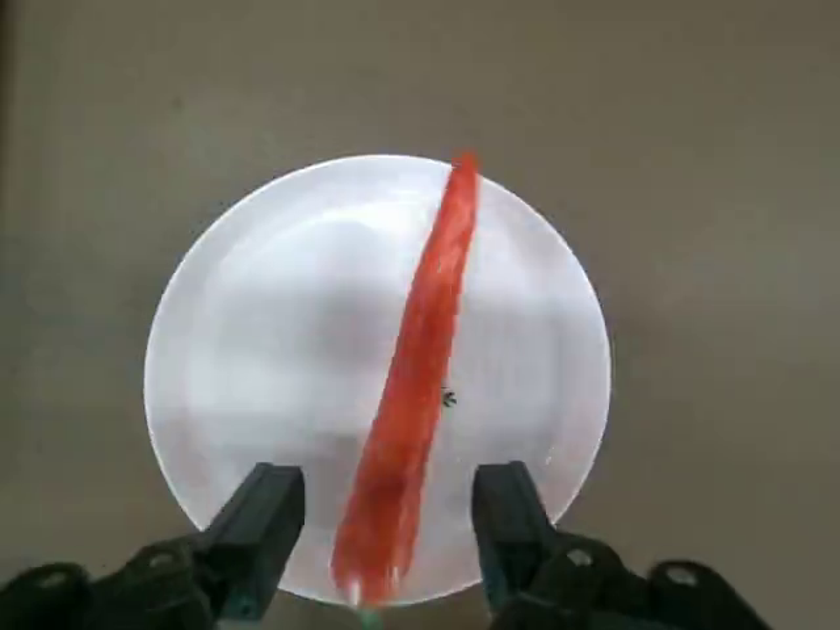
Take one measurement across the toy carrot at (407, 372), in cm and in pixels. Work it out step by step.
Actual size ~ 15.9 cm
Opposite edges: (363, 606), (439, 203)
Size in the image = sqrt((439 - 363)**2 + (606 - 203)**2) = 410 px
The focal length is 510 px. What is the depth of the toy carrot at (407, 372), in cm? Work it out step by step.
Distance = focal length * actual size / size in the image = 510 * 15.9 / 410 = 19.8 cm
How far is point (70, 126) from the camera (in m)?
0.193
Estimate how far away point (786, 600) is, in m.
0.255
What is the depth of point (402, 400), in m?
0.204
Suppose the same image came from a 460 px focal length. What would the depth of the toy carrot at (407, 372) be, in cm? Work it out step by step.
Distance = focal length * actual size / size in the image = 460 * 15.9 / 410 = 17.8 cm
